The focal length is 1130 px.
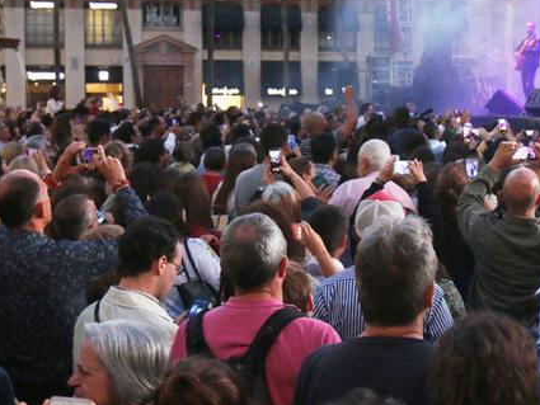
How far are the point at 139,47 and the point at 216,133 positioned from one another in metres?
39.3

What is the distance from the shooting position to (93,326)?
3468 millimetres

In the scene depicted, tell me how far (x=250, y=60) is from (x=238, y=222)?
4672cm

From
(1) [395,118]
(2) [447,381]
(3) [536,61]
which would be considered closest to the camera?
(2) [447,381]

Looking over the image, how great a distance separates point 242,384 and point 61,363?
220 centimetres

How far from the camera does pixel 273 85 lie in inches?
2013

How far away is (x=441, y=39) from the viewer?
44.5 meters

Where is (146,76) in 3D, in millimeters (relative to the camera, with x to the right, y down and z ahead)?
(-5349, -5481, 49766)

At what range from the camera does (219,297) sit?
491cm

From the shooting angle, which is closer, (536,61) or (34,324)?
(34,324)

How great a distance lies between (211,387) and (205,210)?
3.78 meters

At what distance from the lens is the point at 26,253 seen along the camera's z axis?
202 inches

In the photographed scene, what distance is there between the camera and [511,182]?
520 cm

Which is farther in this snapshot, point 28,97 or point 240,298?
point 28,97

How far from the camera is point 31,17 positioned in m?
49.7

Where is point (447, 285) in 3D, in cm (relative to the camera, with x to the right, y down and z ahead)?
(83, 39, 529)

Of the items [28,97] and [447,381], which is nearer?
[447,381]

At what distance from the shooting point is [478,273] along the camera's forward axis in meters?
5.52

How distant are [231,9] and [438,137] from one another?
38596mm

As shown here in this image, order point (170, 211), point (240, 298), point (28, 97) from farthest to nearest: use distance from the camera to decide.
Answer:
point (28, 97) → point (170, 211) → point (240, 298)

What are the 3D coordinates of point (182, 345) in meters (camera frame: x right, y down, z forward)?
(-0.30, 0.50, 3.97)

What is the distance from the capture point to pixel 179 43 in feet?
164

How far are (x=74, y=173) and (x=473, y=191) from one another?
3.50 metres
